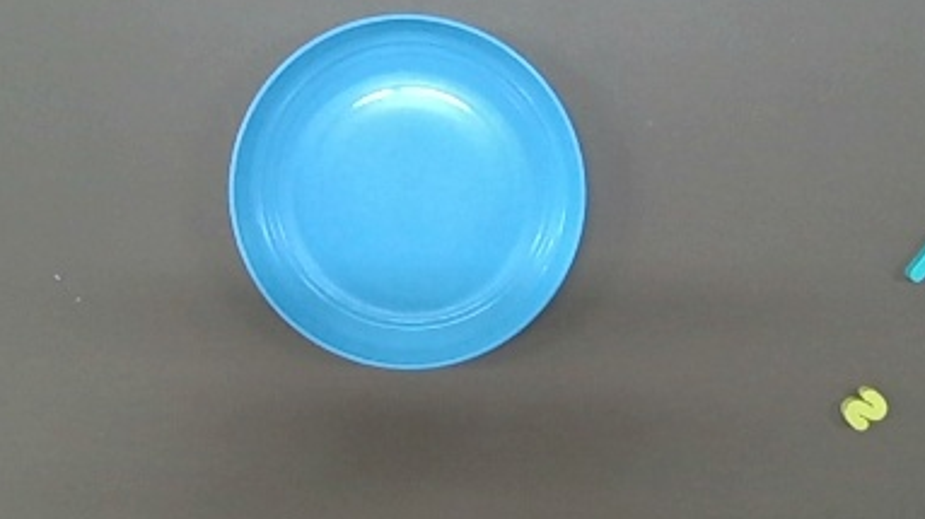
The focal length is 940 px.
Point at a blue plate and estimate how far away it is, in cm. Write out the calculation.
Location: (409, 165)
Opposite edges: (230, 191), (585, 191)
Apparent span = 585 - 230 = 355 px
Real span ≈ 19.8 cm
Depth = focal length · real span / apparent span = 940 · 19.8 / 355 = 52.4 cm
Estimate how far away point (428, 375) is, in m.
0.559
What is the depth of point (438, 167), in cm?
53.6
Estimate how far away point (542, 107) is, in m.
0.518
